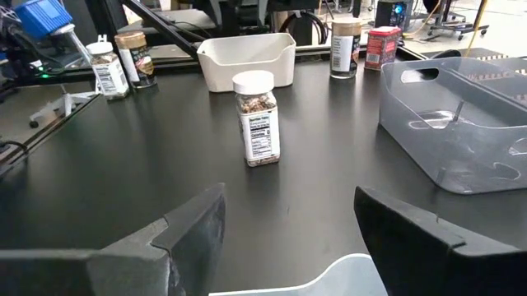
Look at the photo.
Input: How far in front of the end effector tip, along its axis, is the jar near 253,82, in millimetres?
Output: Roughly 192 millimetres ahead of the tips.
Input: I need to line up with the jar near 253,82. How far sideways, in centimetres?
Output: 2.4 centimetres left, more or less.
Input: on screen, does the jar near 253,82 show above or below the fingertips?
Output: In the picture, the jar near 253,82 is above the fingertips.
